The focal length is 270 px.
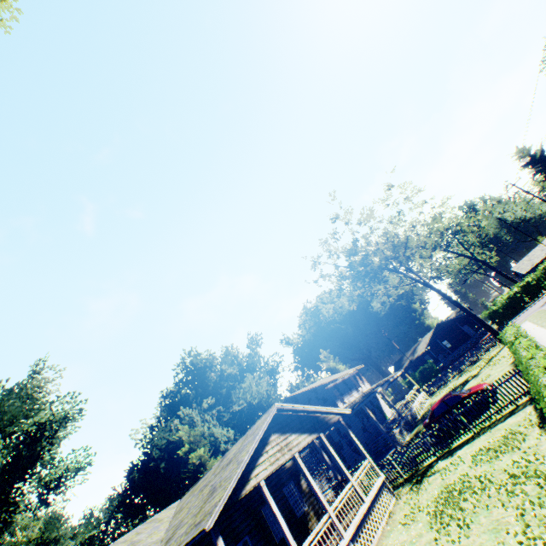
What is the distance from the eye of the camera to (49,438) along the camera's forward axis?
30.2 metres

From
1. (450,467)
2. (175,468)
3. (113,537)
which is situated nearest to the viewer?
(450,467)

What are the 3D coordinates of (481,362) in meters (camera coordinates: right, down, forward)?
(22.78, 9.74, 29.81)

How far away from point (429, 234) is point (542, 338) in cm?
4139

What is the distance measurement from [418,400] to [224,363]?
104 feet

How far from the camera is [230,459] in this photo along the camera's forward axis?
1271 centimetres

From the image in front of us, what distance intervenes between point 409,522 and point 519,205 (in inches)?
3894

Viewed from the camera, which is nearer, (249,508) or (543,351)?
(543,351)

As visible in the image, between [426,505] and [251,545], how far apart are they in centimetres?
790

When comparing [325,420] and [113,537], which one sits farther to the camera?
[113,537]

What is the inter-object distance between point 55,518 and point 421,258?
87.0 metres

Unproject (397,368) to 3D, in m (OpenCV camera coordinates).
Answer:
(29.16, 22.39, 63.69)

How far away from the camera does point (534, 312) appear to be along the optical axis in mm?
32688

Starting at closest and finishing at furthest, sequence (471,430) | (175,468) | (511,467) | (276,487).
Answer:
(511,467), (471,430), (276,487), (175,468)

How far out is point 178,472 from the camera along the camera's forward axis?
38.2 meters

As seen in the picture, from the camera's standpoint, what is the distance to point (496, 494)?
868cm

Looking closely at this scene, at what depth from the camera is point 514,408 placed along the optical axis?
13398 millimetres

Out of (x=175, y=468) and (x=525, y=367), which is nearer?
(x=525, y=367)

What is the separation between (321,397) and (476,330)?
4253 cm

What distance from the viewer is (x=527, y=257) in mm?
56375

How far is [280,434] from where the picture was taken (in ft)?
43.1

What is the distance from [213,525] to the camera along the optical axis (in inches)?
345

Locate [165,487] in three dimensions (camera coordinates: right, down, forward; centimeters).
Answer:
(-1552, 3109, 3956)
